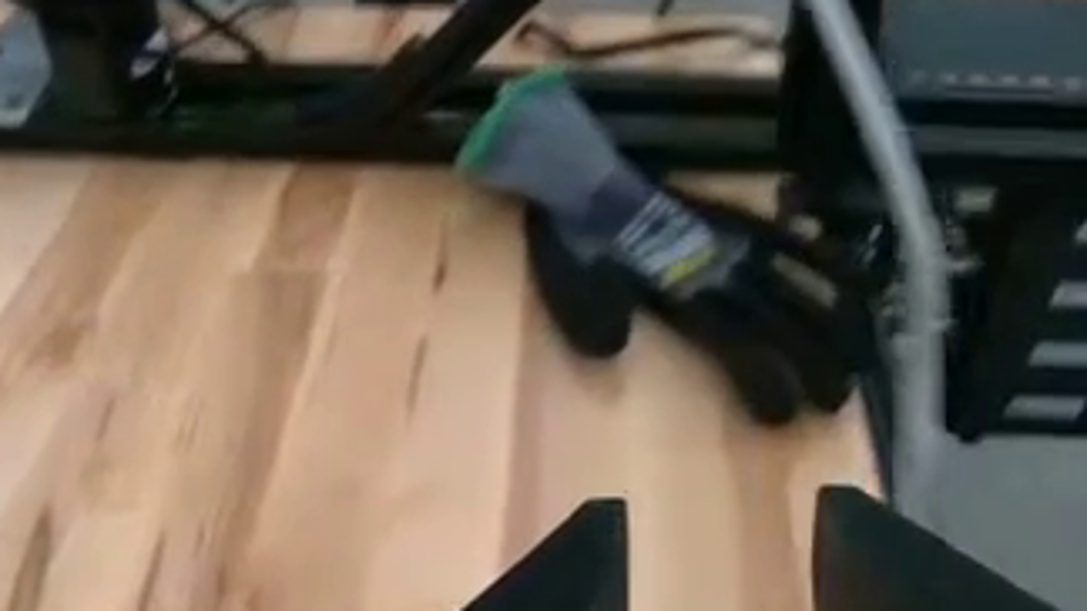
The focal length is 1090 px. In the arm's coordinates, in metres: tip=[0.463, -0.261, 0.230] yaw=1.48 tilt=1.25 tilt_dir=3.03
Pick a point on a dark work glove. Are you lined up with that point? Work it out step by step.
Dark work glove: at (763, 307)
Going straight down, the gripper lands: below the image
Error right in the image: about 0.056 m
Error up in the image: about 0.299 m
Image right, in the arm's axes = (cos(yaw), sin(yaw)) = (cos(1.48), sin(1.48)) = (0.091, 0.996)
Image up, in the arm's axes = (-sin(yaw), cos(yaw)) = (-0.996, 0.091)
Move = error right * image right + error up * image up = 0.056 * (0.091, 0.996) + 0.299 * (-0.996, 0.091) = (-0.293, 0.083) m
Target = tip + move = (0.463, -0.261) + (-0.293, 0.083) = (0.170, -0.178) m
Length of the move = sqrt((-0.293)^2 + 0.083^2) = 0.305 m
Lined up (within 0.02 m)? 0.305 >= 0.02, so no
